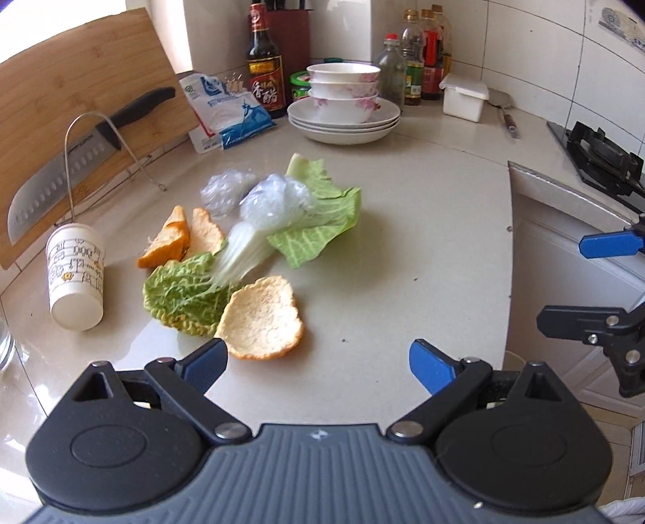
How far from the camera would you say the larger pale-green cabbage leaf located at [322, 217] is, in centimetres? 24.6 cm
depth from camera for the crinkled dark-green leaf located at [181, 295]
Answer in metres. 0.211 m
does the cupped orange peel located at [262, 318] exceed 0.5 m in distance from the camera no
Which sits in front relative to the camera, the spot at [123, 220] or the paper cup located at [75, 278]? the paper cup located at [75, 278]
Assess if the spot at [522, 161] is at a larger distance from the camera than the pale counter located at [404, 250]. yes
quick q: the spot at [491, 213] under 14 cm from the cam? no
